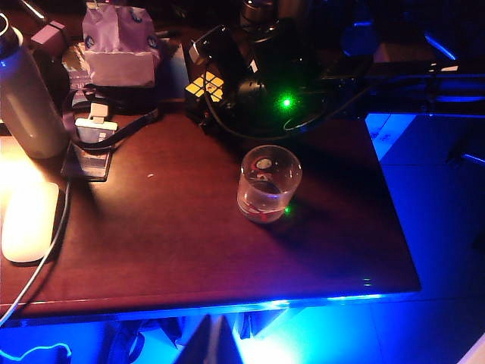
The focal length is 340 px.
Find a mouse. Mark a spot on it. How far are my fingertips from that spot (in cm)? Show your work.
Where the fingertips would meet: at (215, 320), depth ≈ 9.5 cm
Mouse: at (29, 218), depth ≈ 44.6 cm
Forward = object depth - fingertip depth = 44.6 - 9.5 = 35.1 cm
Right of the fingertips ≈ -27.4 cm
Down from the fingertips ≈ 0.8 cm
Straight-line distance = sqrt(forward^2 + right^2 + down^2) = sqrt(35.1^2 + (-27.4)^2 + 0.8^2) = 44.5 cm
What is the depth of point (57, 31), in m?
0.591
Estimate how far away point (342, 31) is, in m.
0.769
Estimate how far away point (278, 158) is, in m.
0.458
